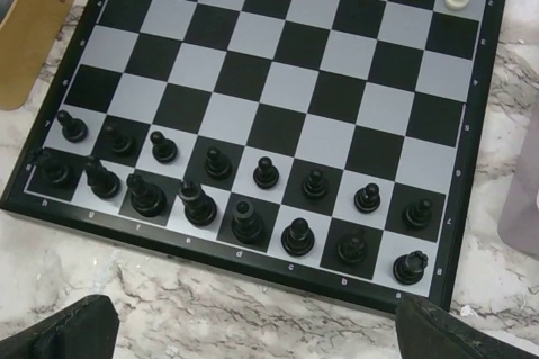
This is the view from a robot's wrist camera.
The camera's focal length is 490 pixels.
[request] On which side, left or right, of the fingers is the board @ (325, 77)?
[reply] right
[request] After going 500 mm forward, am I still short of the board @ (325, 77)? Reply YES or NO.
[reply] NO
